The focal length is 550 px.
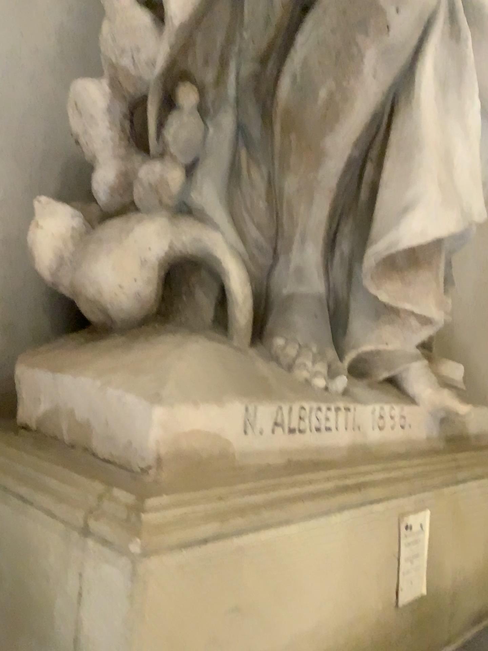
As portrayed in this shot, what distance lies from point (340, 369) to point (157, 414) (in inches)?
23.4

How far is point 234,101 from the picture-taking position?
1.31 meters

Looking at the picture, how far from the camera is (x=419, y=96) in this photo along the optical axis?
1.16 metres

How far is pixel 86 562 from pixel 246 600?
280 millimetres

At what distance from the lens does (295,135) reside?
1.27 m

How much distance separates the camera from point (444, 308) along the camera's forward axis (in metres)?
1.36

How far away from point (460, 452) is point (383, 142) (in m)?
0.94

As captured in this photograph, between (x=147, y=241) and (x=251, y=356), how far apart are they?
14.9 inches

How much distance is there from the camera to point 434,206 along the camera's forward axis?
111 centimetres

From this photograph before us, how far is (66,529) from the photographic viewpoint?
2.89 feet

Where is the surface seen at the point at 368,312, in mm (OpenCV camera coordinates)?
(311, -27, 1375)

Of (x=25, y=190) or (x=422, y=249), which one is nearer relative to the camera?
(x=422, y=249)

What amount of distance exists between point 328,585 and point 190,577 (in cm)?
38

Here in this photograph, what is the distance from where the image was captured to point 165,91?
4.31 feet

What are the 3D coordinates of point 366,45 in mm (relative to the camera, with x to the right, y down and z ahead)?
(246, -565, 1109)

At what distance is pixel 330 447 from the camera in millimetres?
1248

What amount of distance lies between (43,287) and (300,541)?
117 centimetres

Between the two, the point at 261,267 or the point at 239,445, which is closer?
the point at 239,445

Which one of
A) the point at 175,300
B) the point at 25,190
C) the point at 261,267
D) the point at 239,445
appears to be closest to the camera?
the point at 239,445

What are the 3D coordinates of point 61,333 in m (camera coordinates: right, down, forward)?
(-0.61, 0.03, 1.79)

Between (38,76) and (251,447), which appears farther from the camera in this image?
(38,76)

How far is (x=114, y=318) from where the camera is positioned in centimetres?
135

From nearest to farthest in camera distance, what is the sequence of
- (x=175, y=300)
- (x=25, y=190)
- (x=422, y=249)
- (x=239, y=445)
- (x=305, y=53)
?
(x=239, y=445)
(x=305, y=53)
(x=422, y=249)
(x=175, y=300)
(x=25, y=190)
